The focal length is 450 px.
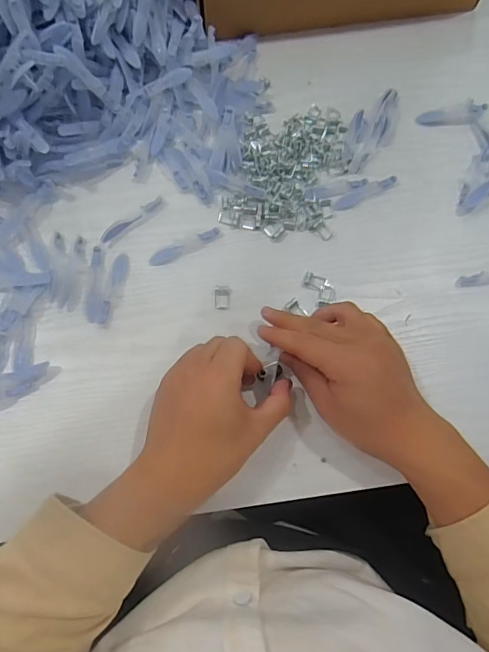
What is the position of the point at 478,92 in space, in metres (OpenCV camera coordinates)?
(0.274, -0.273, 0.526)

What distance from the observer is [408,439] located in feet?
1.136

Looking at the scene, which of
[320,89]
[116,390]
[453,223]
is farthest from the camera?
[320,89]

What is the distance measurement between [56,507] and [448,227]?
0.448 m

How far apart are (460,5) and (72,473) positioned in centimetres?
69.0

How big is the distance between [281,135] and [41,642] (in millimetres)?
503

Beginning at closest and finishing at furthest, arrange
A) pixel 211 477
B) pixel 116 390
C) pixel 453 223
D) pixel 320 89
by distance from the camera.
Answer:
pixel 211 477 → pixel 116 390 → pixel 453 223 → pixel 320 89

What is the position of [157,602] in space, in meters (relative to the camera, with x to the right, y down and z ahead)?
(-0.075, 0.238, 0.387)

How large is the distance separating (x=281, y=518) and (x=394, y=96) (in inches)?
19.10

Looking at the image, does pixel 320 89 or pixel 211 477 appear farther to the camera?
pixel 320 89

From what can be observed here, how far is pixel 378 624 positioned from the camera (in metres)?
0.333

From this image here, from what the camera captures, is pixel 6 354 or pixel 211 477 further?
pixel 6 354

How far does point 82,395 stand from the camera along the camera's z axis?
409 millimetres

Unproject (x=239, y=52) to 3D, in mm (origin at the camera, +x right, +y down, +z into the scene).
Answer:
(-6, -325, 533)

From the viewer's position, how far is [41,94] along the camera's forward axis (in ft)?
1.479

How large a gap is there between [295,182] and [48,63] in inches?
10.48

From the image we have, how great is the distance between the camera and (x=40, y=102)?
0.454m

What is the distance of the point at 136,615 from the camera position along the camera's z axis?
38.2cm

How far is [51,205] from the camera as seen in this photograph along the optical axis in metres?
0.472

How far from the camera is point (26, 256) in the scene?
0.453 metres

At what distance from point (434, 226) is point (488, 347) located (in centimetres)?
13.6

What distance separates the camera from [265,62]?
537 mm

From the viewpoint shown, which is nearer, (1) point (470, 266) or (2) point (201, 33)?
(1) point (470, 266)
